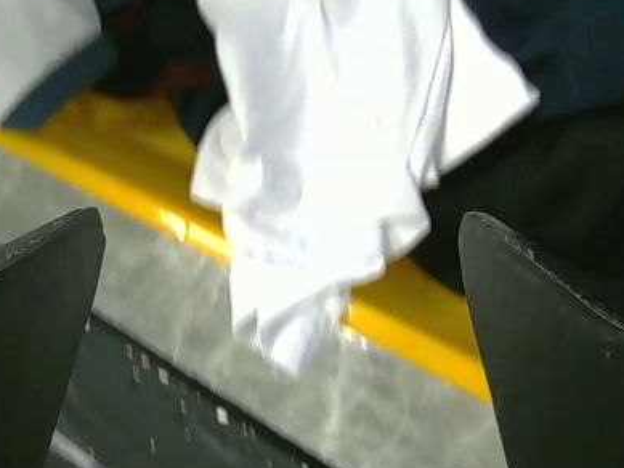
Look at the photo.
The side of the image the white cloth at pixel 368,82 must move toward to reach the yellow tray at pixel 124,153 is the left.
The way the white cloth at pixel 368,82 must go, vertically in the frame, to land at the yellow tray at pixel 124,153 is down.
